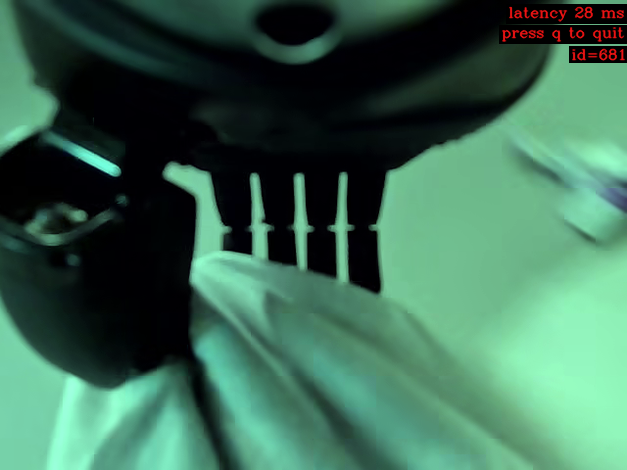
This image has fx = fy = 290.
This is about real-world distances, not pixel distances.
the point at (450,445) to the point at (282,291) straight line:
5.6 cm
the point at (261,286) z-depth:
8.8 cm
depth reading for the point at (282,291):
8.8 cm
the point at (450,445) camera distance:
6.9 cm
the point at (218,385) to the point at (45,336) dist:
3.7 cm
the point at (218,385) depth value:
6.8 cm
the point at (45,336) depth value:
6.0 cm
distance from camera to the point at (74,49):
4.4 cm
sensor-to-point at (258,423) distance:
6.4 cm
